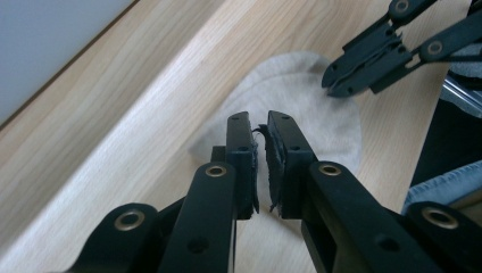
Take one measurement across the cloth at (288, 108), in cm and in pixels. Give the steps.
True size ≈ 8.4 cm
Endpoints: (221, 104), (359, 114)
Size in the image = √((359 − 221)² + (114 − 104)²) = 138 px
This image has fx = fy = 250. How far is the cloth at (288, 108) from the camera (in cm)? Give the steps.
Distance from the camera = focal length × true size / size in the image = 250 × 8.4 / 138 = 15.2 cm
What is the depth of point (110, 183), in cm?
13.1
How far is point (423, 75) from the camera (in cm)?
19.2
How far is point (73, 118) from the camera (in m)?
0.137
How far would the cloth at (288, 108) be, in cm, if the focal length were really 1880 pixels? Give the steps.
Distance from the camera = focal length × true size / size in the image = 1880 × 8.4 / 138 = 114.4 cm
